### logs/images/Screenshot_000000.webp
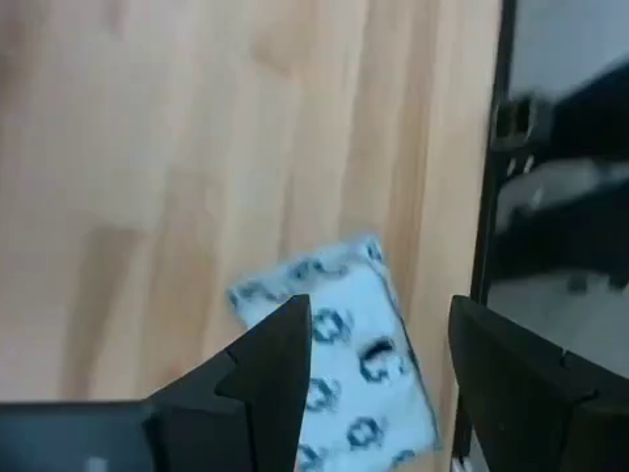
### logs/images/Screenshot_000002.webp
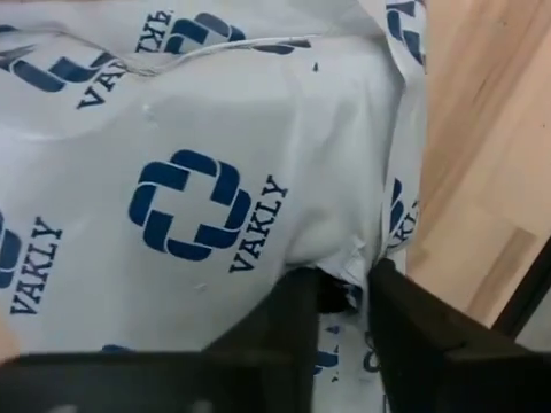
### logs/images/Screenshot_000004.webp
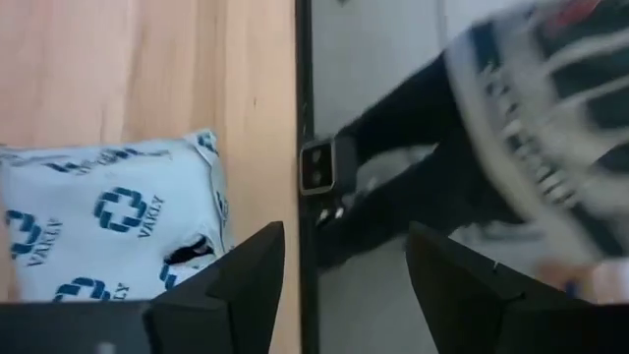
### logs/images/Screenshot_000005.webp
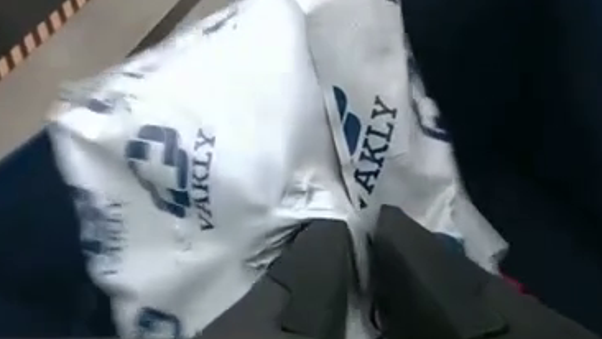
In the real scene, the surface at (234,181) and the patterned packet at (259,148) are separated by 0.8 cm, point to point.
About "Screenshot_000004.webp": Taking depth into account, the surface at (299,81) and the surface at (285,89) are 2.4 cm apart.
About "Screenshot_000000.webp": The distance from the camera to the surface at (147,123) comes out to 34.2 cm.
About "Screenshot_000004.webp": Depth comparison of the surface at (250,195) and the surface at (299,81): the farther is the surface at (299,81).
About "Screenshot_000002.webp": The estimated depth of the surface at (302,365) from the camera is 6.3 cm.
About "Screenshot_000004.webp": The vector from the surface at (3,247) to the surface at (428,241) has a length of 26.7 cm.
